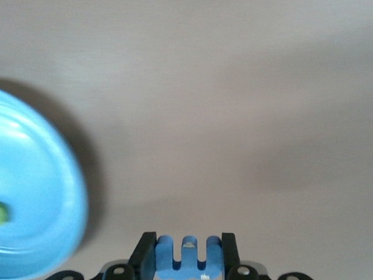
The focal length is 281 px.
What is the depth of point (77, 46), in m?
0.237
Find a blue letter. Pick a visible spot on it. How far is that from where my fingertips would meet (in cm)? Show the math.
Where the fingertips would meet: at (187, 258), depth ≈ 16.4 cm
Blue letter: at (187, 260), depth ≈ 14.6 cm
Forward = object depth - fingertip depth = 14.6 - 16.4 = -1.8 cm
Right of the fingertips ≈ 0.1 cm
Down from the fingertips ≈ -0.6 cm
Distance = sqrt(forward^2 + right^2 + down^2) = sqrt((-1.8)^2 + 0.1^2 + (-0.6)^2) = 1.9 cm
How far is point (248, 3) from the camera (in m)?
0.221
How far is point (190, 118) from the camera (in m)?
0.250
